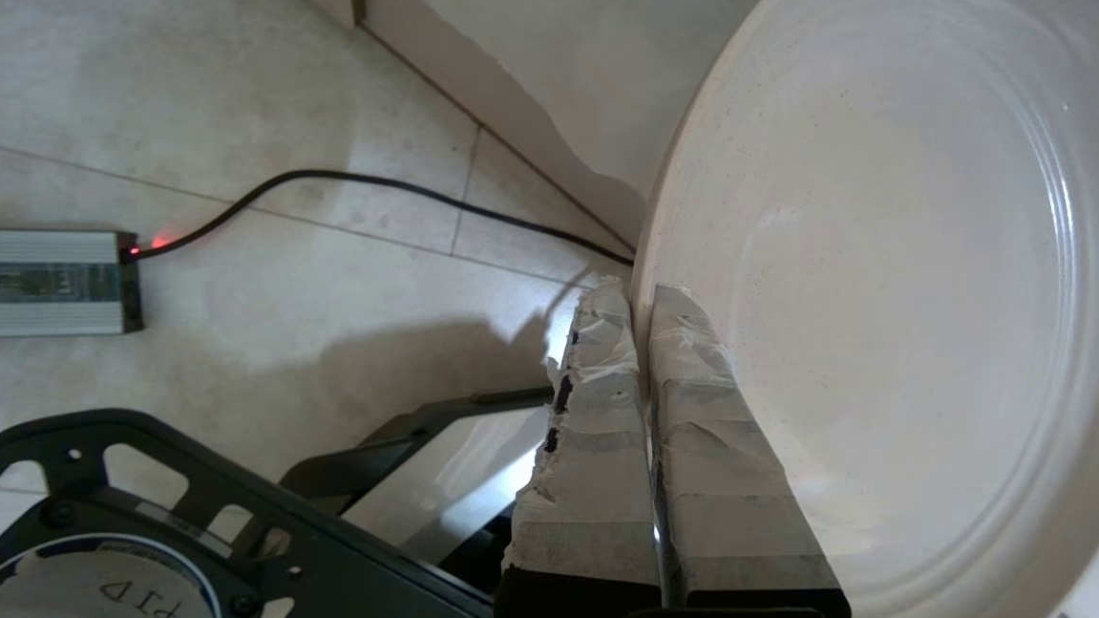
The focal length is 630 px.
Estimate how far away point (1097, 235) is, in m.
0.185
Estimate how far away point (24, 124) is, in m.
0.585
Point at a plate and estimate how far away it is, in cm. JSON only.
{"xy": [930, 325], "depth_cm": 18.0}
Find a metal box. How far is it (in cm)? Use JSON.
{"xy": [50, 284], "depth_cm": 56.7}
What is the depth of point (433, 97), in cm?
69.3
